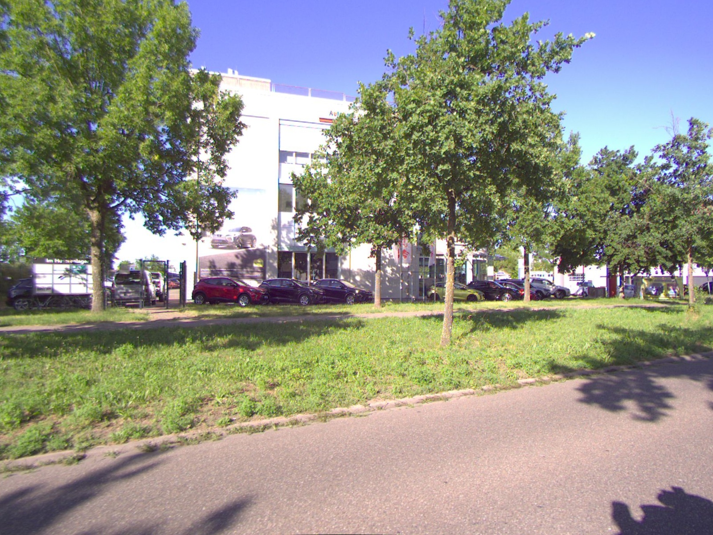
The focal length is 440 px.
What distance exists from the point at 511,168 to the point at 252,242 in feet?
69.6

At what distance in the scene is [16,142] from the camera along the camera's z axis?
483 inches

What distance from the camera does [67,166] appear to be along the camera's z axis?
11.7 meters

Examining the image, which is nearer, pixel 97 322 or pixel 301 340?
pixel 301 340

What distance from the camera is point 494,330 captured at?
477 inches

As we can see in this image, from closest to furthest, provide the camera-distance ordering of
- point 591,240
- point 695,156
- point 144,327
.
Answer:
point 144,327
point 695,156
point 591,240

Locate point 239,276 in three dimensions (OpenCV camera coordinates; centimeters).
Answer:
(-752, 57, 2805)

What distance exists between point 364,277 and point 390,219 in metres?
10.2

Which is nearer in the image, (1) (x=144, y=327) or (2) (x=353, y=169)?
(2) (x=353, y=169)

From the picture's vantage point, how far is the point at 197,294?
2391 centimetres

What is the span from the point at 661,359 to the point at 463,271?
2811 centimetres

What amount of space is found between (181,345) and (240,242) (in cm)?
2020

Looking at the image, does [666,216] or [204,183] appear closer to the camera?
[204,183]

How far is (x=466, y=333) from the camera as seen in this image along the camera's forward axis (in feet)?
37.3

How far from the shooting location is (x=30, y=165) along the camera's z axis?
10.5m

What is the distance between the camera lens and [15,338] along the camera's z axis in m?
9.22

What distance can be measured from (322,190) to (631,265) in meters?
24.5

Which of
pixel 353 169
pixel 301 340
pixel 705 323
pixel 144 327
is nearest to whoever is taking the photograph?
pixel 353 169

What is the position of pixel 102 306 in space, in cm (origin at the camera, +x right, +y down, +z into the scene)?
(-897, 135, 1526)

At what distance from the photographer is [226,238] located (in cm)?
2778

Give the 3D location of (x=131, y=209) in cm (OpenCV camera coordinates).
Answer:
(-974, -241, 1876)

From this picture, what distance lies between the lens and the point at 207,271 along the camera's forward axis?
27.4 m

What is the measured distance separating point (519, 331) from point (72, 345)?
10.7 metres
